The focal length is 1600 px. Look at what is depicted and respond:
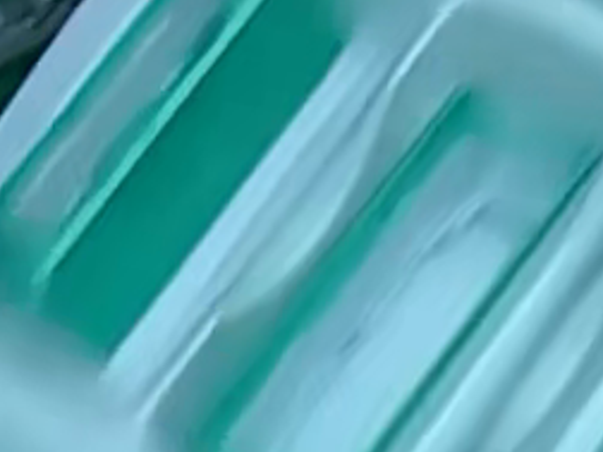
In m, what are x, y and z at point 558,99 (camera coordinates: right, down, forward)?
(0.044, -0.021, 0.276)

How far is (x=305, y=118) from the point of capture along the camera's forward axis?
0.931 feet

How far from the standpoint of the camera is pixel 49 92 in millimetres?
286

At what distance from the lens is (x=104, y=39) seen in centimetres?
28.8

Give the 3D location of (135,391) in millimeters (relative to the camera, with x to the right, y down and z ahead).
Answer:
(-27, 27, 262)

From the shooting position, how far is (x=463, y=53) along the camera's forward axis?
27.9cm

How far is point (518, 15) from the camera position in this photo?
0.281 metres

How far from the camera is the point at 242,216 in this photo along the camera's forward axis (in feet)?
0.916

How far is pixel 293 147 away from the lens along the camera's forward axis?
0.282 metres

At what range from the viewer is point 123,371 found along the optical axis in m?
0.268

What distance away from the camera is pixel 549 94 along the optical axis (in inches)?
10.88
